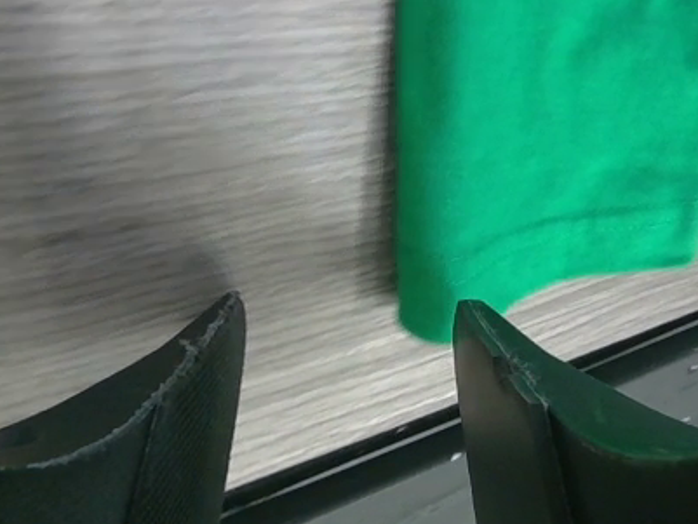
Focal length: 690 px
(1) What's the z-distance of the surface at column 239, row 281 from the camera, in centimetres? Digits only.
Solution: 15.0
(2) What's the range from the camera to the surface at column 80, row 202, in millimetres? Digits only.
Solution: 127
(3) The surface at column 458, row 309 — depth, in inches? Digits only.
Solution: 5.6
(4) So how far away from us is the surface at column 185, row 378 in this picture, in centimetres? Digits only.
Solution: 10.0
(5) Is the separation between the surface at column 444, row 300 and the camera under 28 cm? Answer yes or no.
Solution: yes
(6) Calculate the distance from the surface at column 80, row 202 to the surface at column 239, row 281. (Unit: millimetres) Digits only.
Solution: 38
